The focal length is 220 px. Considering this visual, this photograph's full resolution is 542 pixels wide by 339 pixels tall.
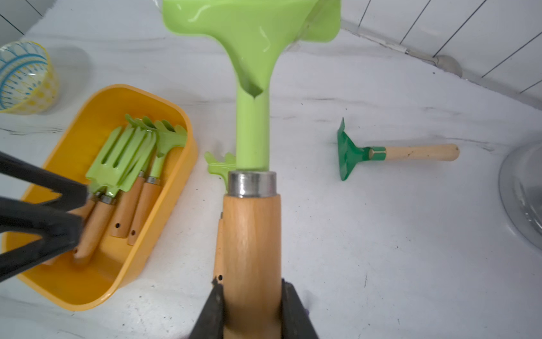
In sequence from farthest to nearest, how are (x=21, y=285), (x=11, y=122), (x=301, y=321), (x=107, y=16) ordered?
(x=107, y=16) > (x=11, y=122) > (x=21, y=285) > (x=301, y=321)

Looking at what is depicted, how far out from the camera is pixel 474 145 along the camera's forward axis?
334 millimetres

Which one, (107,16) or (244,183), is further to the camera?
(107,16)

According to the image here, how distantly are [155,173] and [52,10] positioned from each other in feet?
1.355

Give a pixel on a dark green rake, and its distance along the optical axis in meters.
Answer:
[371,151], 0.303 meters

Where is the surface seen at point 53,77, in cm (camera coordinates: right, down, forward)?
(-33.5, -13.2, 30.6)

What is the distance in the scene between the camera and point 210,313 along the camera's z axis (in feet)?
0.236

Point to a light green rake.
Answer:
(250,214)

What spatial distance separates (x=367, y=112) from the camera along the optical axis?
0.344m

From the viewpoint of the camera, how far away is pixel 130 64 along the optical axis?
0.360 m

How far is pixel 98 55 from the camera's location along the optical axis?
0.364 m

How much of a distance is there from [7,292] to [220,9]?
434mm

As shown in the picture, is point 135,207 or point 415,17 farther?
point 415,17

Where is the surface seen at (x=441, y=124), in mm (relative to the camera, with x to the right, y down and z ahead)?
(250, -62, 342)

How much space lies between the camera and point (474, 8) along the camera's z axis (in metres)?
0.319

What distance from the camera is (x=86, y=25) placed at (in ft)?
1.254

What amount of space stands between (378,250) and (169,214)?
0.279 metres

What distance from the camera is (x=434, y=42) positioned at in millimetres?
372

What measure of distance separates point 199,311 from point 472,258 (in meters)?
0.349
